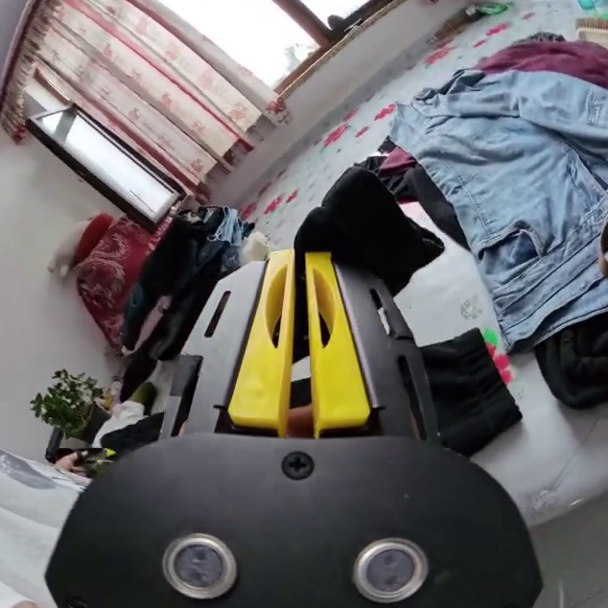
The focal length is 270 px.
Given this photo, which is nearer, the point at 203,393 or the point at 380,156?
the point at 203,393

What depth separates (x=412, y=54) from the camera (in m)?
1.165

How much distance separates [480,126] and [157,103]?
1951 millimetres

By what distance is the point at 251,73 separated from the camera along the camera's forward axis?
124.1 cm

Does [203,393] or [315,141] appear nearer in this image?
[203,393]

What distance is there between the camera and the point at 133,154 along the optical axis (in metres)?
1.583

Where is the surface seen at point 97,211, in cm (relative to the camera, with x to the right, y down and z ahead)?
(-151.9, -62.2, 152.9)

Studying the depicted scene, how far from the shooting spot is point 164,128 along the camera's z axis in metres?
1.478

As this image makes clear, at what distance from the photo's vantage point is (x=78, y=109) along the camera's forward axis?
1220 mm

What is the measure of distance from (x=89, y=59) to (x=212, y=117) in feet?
3.710

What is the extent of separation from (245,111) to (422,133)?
1.367 metres

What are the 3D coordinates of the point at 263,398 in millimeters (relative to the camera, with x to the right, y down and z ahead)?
(-10, 25, 68)

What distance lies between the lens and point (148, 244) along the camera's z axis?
1.588m

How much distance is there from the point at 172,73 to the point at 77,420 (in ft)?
6.950

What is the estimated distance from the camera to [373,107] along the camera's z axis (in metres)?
1.149

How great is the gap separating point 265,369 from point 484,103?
0.684 meters

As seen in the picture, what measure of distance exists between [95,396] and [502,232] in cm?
165.3

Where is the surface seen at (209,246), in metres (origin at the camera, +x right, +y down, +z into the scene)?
(-0.317, -0.185, 0.850)

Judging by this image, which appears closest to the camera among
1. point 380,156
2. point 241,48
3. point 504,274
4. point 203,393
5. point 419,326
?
point 203,393

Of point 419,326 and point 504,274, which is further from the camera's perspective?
point 419,326

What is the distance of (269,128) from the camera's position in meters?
1.541

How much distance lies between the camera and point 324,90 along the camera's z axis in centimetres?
137.4

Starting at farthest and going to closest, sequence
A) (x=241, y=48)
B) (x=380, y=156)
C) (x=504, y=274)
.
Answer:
(x=241, y=48), (x=380, y=156), (x=504, y=274)
